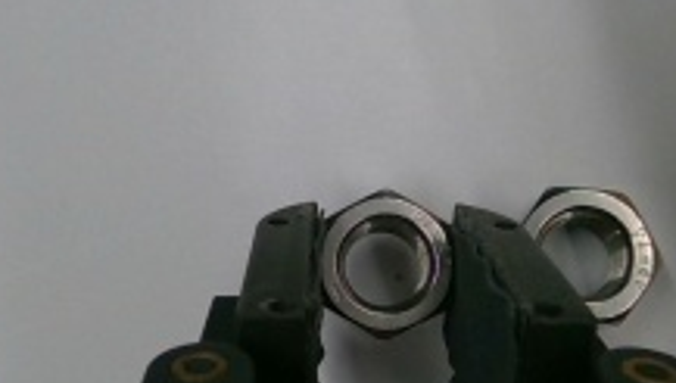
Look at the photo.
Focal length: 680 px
Prompt: farther from camera: the spot at pixel (431, 66) or the steel hex nut at (381, 260)?
Response: I'd go with the spot at pixel (431, 66).

Prompt: i need the depth for the spot at pixel (60, 166)
Response: Depth: 133 millimeters.

Prompt: Estimate how far the steel hex nut at (381, 260) lies from the spot at pixel (609, 334) in the physical scene.
Response: I'd say 42 millimeters.

Prompt: The spot at pixel (524, 272) vs the spot at pixel (38, 266): is the first one nearer the camera?
Response: yep

Prompt: The spot at pixel (674, 337) — depth?
Response: 114 millimeters.

Prompt: What's the z-distance of the spot at pixel (172, 325) from the camera?
Response: It's about 123 millimeters away.

